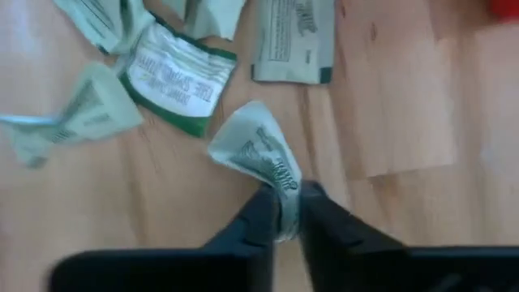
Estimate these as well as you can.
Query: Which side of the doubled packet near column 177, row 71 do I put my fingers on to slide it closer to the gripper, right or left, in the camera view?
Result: left
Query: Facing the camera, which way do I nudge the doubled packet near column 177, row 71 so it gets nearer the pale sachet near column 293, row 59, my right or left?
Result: left
